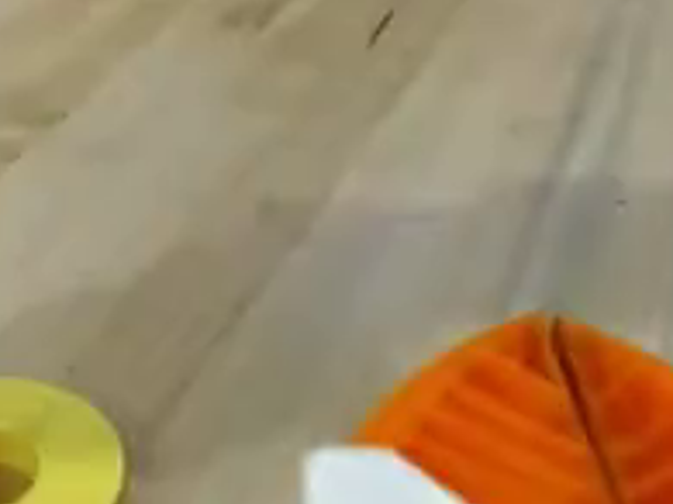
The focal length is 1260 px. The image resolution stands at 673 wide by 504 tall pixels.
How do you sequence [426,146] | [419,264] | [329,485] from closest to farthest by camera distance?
[329,485] < [419,264] < [426,146]

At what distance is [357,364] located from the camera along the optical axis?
1.492 feet

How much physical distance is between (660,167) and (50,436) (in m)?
0.326

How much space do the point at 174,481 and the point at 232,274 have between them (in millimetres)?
118

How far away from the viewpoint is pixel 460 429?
14.4 centimetres

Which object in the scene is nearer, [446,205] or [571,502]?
[571,502]

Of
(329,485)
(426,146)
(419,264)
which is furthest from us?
(426,146)

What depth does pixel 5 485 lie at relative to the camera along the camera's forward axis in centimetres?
38.9

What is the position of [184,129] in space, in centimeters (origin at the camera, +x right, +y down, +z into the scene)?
(-7.2, -5.8, 59.3)

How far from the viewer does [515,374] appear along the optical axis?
154 millimetres

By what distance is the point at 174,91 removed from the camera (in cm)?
62.6

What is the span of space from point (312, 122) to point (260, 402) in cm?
20.6

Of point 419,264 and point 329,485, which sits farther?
point 419,264

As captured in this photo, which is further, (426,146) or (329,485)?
(426,146)

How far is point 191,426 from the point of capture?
422 mm

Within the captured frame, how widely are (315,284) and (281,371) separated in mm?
55

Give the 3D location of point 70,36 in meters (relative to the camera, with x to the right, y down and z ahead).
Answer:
(-0.144, -0.116, 0.673)

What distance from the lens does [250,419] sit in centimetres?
42.6

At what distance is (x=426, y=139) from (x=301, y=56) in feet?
0.342

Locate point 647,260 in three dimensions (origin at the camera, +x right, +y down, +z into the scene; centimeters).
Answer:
(12.6, 0.4, 52.3)

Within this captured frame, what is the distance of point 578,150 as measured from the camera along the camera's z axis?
1.961 feet

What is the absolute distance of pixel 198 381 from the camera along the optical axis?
0.442 metres

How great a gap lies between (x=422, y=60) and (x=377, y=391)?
276 millimetres
